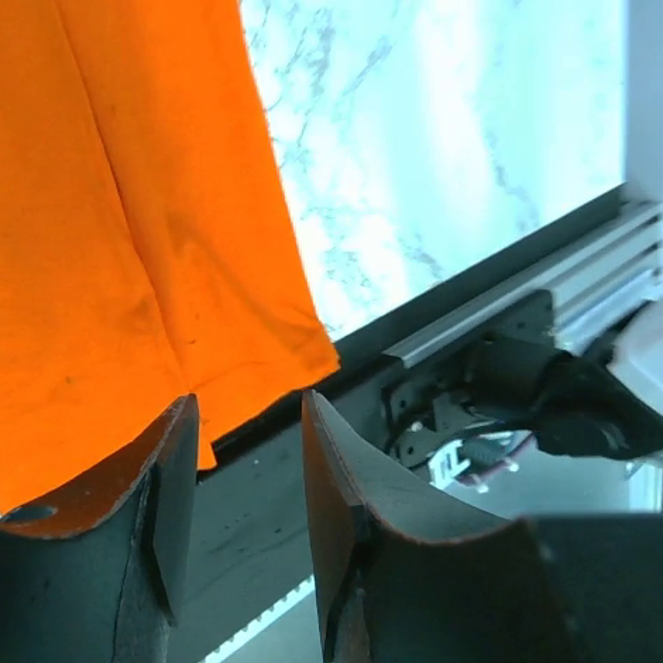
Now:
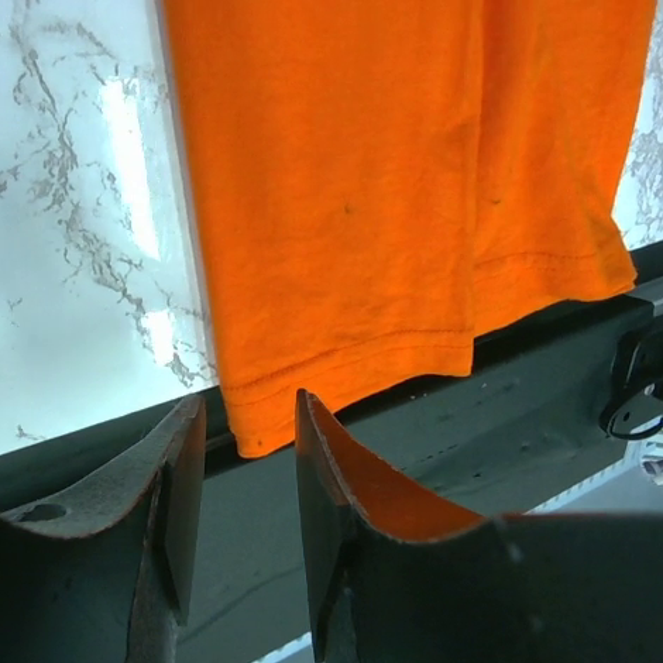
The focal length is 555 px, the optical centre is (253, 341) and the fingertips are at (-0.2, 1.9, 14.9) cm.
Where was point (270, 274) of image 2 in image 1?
[18, 439]
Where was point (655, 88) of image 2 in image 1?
[321, 220]
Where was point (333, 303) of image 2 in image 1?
[80, 444]
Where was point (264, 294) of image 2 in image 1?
[18, 453]
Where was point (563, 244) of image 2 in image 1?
[267, 353]
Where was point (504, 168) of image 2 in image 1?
[187, 319]
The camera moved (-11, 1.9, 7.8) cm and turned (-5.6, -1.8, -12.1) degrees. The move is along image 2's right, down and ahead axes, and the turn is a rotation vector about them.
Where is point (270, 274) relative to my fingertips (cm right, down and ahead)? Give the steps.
In image 1: (18, 439)
Lens distortion: small
Corrected for the turn = (18, 439) rotated by (5.6, 1.8, 12.1) degrees = (31, 335)
Disparity in x = 31 - 270 = -239 px
Pixels from centre = 31 - 253 = -222 px
Depth = (focal length × move right - pixels from centre × move ahead) / disparity = (555 × (-11) - (-222) × 7.8) / (-239) = (-6105 - (-1731.6)) / (-239) = -4373.4 / (-239) = 18.3 cm
Right of the camera = (x - centre x) × depth / focal length = (270 - 253) × 18.3 / 555 = 0.6 cm
Down from the camera = (y - centre y) × depth / focal length = (274 - 341) × 18.3 / 555 = -2.2 cm
From the fingertips = (right, down, depth) - fingertips = (0.6, -2.2, 18.3) - (-0.2, 1.9, 14.9) = (0.8, -4.1, 3.4) cm
Between the fingers? no
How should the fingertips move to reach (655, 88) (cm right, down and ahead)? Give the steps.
In image 1: (321, 220)
Lens distortion: small
Corrected for the turn = (321, 220) rotated by (5.6, 1.8, 12.1) degrees = (371, 181)
Disparity in x = 371 - 655 = -284 px
Pixels from centre = 371 - 253 = 118 px
Depth = (focal length × move right - pixels from centre × move ahead) / disparity = (555 × (-11) - 118 × 7.8) / (-284) = (-6105 - 920.4) / (-284) = -7025.4 / (-284) = 24.7 cm
Right of the camera ≈ 18.2 cm
Down from the camera ≈ -11.4 cm
From the fingertips = (right, down, depth) - fingertips = (18.2, -11.4, 24.7) - (-0.2, 1.9, 14.9) = (18.4, -13.3, 9.8) cm
Between the fingers? no
